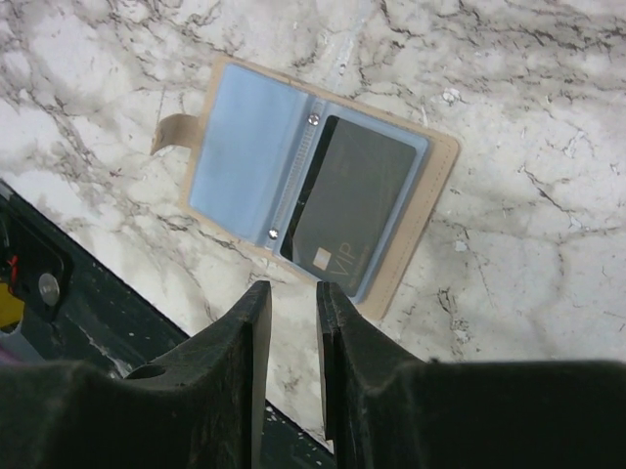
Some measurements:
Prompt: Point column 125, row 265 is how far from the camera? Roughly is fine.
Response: approximately 33 cm

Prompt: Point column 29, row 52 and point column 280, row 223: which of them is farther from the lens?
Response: point column 29, row 52

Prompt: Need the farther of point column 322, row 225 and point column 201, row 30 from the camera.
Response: point column 201, row 30

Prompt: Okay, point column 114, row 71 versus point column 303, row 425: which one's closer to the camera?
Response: point column 303, row 425

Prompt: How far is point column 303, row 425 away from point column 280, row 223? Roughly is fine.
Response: approximately 13 cm

